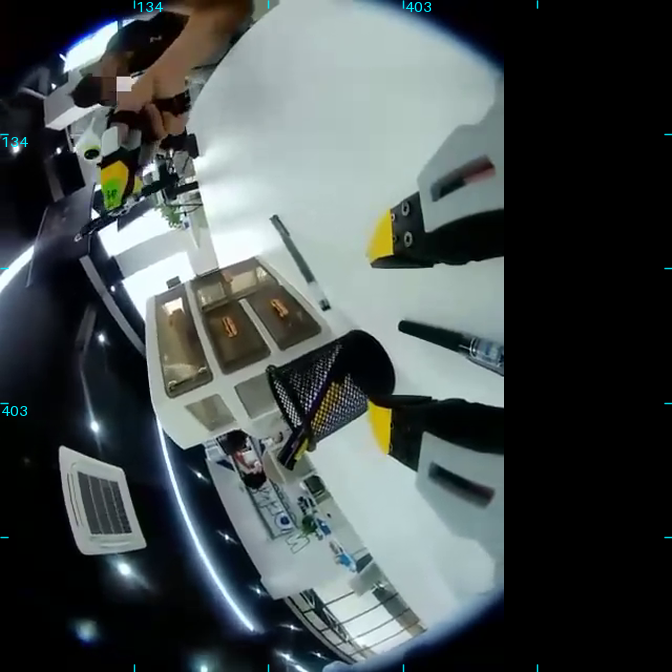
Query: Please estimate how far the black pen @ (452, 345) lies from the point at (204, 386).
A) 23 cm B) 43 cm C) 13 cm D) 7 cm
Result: A
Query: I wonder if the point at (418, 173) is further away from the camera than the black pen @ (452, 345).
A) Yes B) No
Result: B
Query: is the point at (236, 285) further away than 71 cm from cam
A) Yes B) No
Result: B
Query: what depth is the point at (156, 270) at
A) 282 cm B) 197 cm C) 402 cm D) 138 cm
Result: C
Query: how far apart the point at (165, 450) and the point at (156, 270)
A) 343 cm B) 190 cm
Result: A
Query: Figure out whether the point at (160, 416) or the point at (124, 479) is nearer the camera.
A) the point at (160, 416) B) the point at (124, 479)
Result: A
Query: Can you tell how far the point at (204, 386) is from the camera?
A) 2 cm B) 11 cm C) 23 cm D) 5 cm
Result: C
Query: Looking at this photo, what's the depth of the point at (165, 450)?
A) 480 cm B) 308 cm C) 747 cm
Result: B
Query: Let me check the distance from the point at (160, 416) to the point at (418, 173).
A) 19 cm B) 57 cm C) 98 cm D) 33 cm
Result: D
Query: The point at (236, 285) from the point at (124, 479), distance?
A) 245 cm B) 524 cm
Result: A
